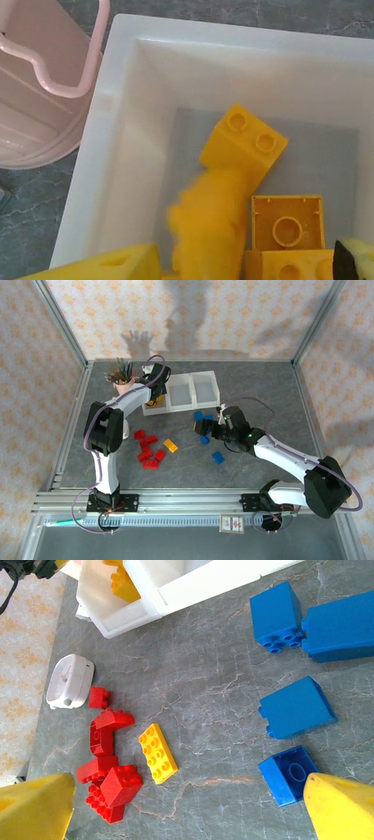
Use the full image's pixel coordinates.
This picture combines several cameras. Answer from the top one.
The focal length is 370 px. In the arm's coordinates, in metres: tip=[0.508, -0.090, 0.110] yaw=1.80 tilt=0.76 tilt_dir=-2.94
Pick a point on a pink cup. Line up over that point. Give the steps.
Pink cup: at (2, 78)
Where the gripper would land: (242, 252)
Error right in the image ≈ -0.086 m
Error up in the image ≈ 0.061 m
Image right, in the arm's axes = (cos(yaw), sin(yaw)) = (cos(1.80), sin(1.80)) = (-0.227, 0.974)
Image up, in the arm's axes = (-sin(yaw), cos(yaw)) = (-0.974, -0.227)
Move = error right × image right + error up × image up = -0.086 × (-0.227, 0.974) + 0.061 × (-0.974, -0.227) = (-0.040, -0.098) m
New position = tip + move = (0.508, -0.090) + (-0.040, -0.098) = (0.468, -0.188) m
Distance to move = √((-0.040)² + (-0.098)²) = 0.106 m
Lined up before moving (within 0.02 m)? 0.106 ≥ 0.02, so no
